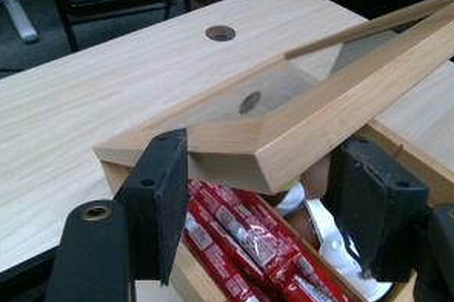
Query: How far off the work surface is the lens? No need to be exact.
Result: 12 inches.
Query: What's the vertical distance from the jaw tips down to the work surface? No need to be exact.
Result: 8 inches.
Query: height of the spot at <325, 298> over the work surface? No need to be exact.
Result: 3 inches.
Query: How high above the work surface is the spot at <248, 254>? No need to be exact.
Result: 3 inches.
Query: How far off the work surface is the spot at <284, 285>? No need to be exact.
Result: 3 inches.
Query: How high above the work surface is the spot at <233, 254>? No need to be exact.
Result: 3 inches.
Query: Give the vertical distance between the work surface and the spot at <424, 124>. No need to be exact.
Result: 0 inches.
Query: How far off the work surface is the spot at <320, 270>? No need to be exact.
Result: 3 inches.
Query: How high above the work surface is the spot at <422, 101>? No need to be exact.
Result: 0 inches.
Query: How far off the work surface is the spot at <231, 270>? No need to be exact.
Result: 3 inches.
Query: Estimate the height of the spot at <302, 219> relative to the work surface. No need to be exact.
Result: 2 inches.
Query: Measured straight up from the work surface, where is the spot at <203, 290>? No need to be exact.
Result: 3 inches.
